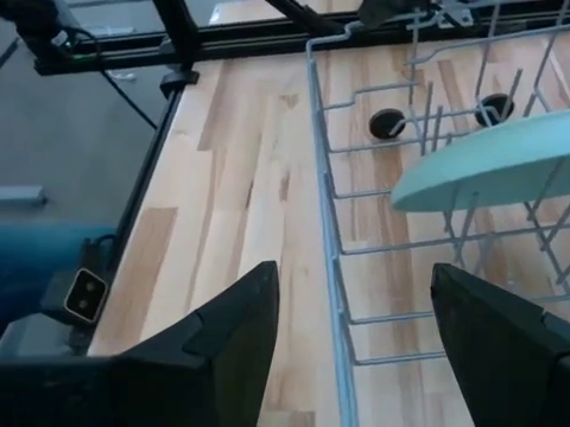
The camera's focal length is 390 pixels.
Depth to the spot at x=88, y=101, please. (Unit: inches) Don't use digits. Eighty-five inches
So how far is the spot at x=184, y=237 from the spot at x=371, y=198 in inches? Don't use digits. Eight inches
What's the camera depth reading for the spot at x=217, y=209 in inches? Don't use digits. Eighteen inches
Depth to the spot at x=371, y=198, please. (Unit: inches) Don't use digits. Seventeen inches
